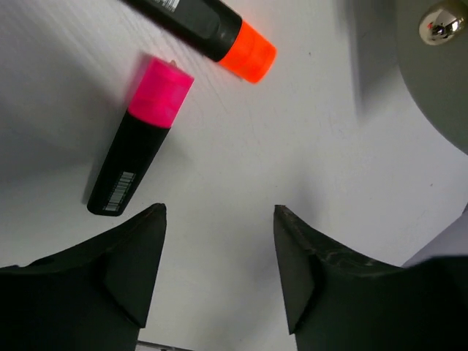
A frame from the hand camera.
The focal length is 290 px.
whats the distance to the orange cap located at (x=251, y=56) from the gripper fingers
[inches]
It measures 3.6 in.
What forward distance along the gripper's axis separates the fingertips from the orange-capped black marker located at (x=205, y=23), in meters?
The orange-capped black marker located at (x=205, y=23): 0.070 m.
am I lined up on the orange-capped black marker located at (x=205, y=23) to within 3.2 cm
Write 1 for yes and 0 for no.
0
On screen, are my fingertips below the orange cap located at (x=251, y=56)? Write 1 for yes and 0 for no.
1.
